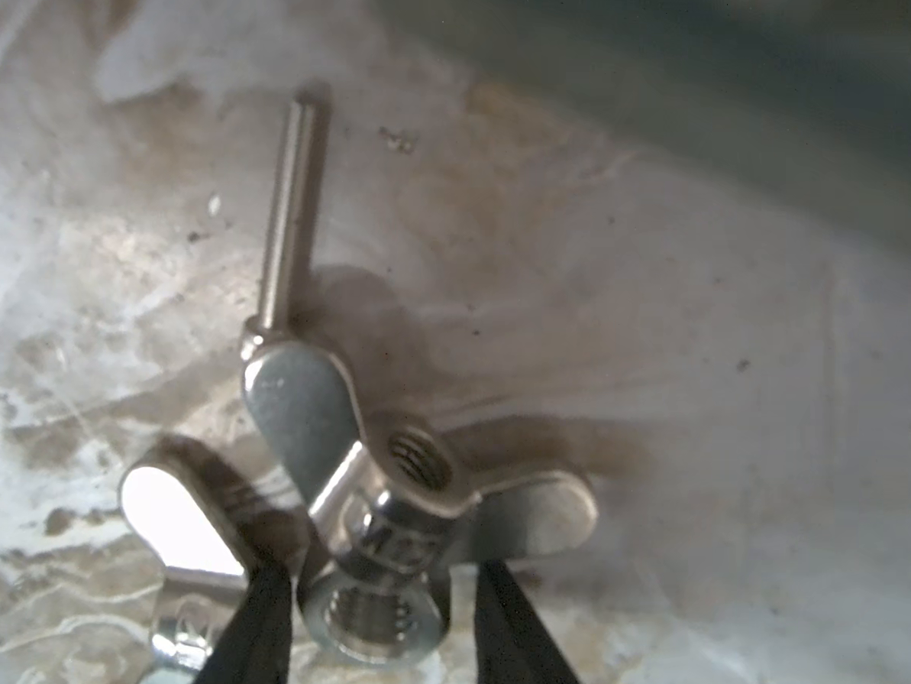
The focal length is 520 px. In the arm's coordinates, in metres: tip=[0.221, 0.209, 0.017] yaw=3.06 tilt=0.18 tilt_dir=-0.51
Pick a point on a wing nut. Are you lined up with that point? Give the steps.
Wing nut: at (392, 546)
Going straight down, the gripper lands at: (378, 588)
Error right in the picture ≈ 0.004 m
Error up in the picture ≈ 0.024 m
Picture right, in the arm's axes = (cos(yaw), sin(yaw)) = (cos(3.06), sin(3.06)) = (-0.997, 0.082)
Picture up, in the arm's axes = (-sin(yaw), cos(yaw)) = (-0.082, -0.997)
Move = error right · picture right + error up · picture up = 0.004 · (-0.997, 0.082) + 0.024 · (-0.082, -0.997) = (-0.006, -0.024) m
New position = tip + move = (0.221, 0.209) + (-0.006, -0.024) = (0.215, 0.185) m
Length of the move = √((-0.006)² + (-0.024)²) = 0.025 m
Lined up (within 0.02 m)? 0.025 ≥ 0.02, so no
